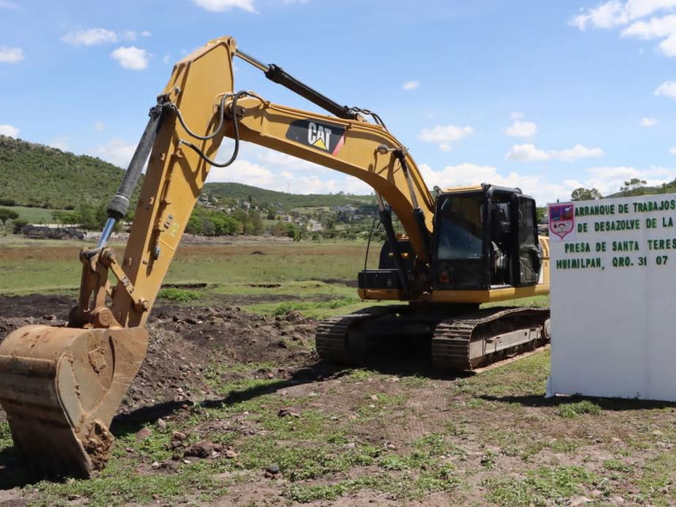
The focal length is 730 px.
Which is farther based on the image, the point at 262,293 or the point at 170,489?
the point at 262,293

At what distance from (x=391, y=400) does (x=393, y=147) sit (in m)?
4.35

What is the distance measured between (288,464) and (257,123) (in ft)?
15.2

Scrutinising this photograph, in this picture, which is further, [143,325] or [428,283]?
[428,283]

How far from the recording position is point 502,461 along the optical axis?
706cm

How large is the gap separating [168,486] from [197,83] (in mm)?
4791

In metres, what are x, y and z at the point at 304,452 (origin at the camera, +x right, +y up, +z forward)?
(-0.34, -2.03, 7.50)

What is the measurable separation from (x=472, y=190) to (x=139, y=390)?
6210 mm

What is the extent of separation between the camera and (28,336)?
7.30m

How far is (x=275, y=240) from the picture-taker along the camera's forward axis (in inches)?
3041

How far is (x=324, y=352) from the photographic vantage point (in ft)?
41.4

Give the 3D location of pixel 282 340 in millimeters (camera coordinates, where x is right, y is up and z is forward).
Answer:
(-1134, -1782, 15053)

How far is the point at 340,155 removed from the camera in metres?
11.1

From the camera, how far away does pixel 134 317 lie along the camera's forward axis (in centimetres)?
798

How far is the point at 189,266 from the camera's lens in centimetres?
3843

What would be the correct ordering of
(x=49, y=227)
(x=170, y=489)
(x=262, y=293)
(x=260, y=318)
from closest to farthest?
(x=170, y=489) < (x=260, y=318) < (x=262, y=293) < (x=49, y=227)

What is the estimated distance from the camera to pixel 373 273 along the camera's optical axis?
1309 centimetres

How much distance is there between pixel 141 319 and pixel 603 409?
18.8 feet

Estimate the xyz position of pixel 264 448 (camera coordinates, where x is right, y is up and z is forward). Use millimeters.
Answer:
(-774, -2059, 7737)

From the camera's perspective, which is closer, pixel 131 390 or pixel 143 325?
pixel 143 325

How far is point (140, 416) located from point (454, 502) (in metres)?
4.75

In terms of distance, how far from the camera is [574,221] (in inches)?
404

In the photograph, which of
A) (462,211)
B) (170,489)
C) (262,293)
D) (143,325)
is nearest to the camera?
(170,489)
